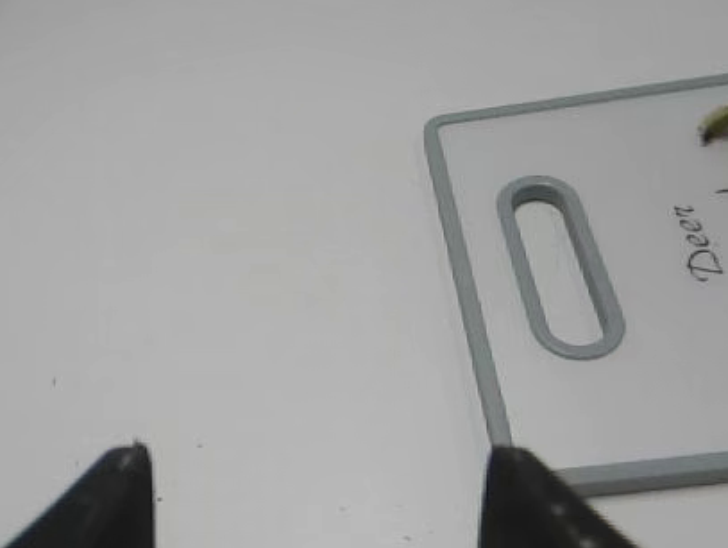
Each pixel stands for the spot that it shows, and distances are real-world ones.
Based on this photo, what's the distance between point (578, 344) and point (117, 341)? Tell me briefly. Somewhere around 8.6 inches.
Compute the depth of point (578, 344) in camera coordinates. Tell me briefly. Maybe 15.8 inches.
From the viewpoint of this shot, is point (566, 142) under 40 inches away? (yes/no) Yes
